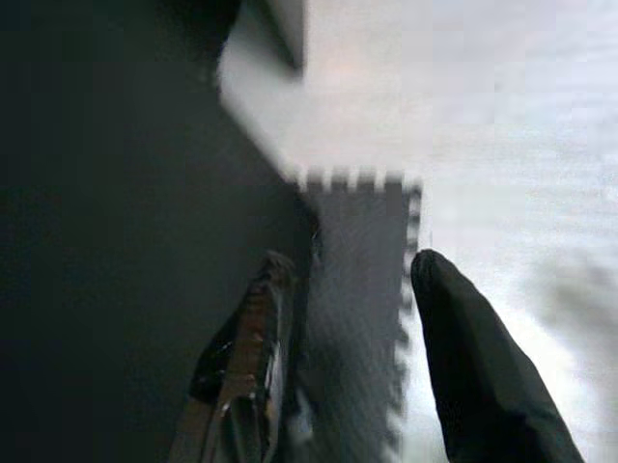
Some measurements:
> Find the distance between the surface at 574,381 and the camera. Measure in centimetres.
56.1
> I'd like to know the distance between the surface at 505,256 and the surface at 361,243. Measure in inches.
9.2
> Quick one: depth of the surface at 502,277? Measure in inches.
24.8
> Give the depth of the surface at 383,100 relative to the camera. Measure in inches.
31.2
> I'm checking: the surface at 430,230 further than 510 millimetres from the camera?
yes
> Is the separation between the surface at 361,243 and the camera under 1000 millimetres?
yes
